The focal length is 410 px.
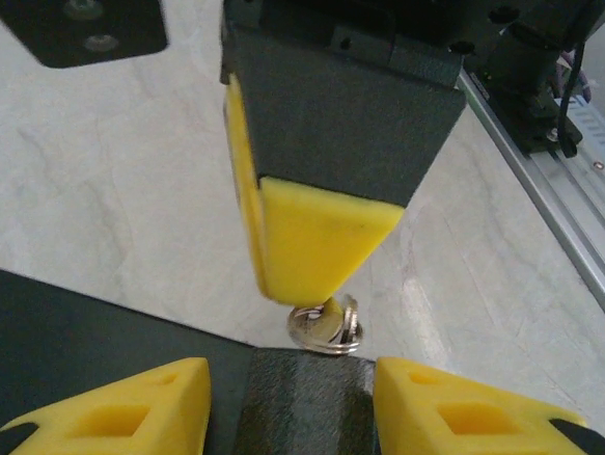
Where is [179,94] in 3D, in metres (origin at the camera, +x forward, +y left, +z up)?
(0.421, 0.129, 0.140)

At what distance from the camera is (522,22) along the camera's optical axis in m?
0.391

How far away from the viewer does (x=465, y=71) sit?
482 millimetres

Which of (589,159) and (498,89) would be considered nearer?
(589,159)

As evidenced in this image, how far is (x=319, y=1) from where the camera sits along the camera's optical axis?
0.093 m

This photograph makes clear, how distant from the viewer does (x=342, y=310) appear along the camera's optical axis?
0.361 feet

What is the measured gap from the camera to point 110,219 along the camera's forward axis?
331 millimetres

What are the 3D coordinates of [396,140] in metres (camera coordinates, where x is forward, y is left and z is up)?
(0.094, -0.022, 0.020)

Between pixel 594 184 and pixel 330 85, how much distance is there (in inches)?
16.55

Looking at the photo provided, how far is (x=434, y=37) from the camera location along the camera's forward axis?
103mm

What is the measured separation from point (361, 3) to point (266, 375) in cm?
9.2

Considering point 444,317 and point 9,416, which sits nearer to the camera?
point 9,416

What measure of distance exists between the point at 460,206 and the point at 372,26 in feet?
1.005

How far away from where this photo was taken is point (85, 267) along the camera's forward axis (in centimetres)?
30.6

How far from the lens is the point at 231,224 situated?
13.37 inches

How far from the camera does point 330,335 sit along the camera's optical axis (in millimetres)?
106

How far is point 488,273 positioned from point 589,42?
398 millimetres

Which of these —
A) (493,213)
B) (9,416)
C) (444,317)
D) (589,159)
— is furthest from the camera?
(589,159)

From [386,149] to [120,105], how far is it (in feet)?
1.266

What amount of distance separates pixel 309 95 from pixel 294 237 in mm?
32

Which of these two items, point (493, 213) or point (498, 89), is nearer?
point (493, 213)

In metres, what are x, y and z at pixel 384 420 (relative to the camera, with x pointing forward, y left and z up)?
(0.084, -0.017, -0.040)

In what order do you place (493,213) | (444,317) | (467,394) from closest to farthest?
(467,394) < (444,317) < (493,213)
